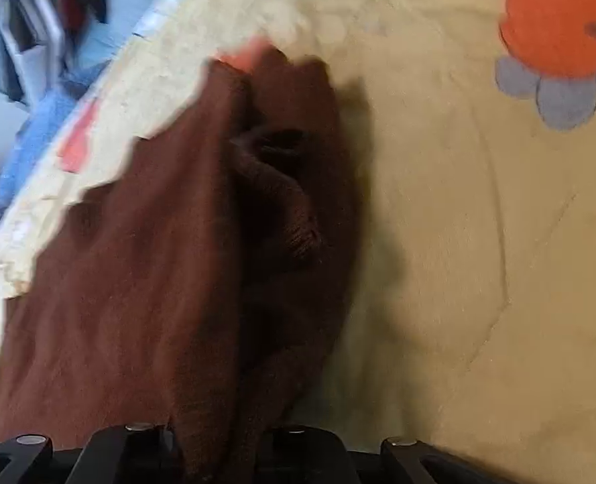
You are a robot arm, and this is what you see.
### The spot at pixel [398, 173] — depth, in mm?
161 mm

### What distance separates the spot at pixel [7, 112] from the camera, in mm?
2355 mm

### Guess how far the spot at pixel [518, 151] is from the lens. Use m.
0.130 m

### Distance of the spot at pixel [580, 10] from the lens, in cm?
12.7 cm

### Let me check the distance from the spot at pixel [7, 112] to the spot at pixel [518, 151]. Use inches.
112.2 in

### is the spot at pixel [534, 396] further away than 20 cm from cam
No

